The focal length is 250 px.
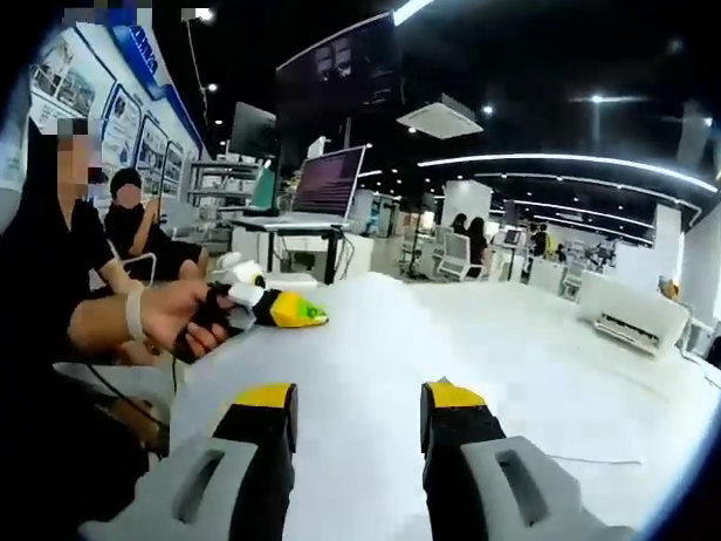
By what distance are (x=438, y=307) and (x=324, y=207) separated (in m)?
0.465

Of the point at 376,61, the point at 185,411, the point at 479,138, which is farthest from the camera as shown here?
the point at 479,138

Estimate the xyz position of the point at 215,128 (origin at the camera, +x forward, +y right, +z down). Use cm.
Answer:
(377.1, -290.8, -289.7)

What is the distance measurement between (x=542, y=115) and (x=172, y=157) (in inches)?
203.63

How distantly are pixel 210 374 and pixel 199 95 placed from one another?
4364mm

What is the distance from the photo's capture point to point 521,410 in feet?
0.639

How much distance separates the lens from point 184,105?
7.606 feet

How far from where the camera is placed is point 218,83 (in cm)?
233.3

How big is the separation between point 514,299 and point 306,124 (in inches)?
37.27

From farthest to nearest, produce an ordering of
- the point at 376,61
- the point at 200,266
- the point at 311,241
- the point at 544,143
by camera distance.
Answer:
the point at 544,143 > the point at 311,241 > the point at 200,266 > the point at 376,61

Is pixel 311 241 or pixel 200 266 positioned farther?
pixel 311 241

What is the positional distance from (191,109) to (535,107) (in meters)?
4.959

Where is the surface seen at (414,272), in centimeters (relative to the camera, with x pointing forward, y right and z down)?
(463.0, 103.3, 3.2)

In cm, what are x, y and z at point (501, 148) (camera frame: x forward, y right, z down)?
(360.5, 259.0, -225.3)

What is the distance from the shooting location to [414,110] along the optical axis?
109.13 inches

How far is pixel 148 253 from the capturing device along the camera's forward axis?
1.149 meters

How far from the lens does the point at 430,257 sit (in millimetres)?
4214

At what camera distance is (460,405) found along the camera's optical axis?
8.0 centimetres

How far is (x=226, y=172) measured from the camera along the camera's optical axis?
14.253 ft

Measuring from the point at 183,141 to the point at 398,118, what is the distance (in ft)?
11.165

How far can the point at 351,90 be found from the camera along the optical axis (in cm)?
61.5

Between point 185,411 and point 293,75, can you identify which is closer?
point 185,411
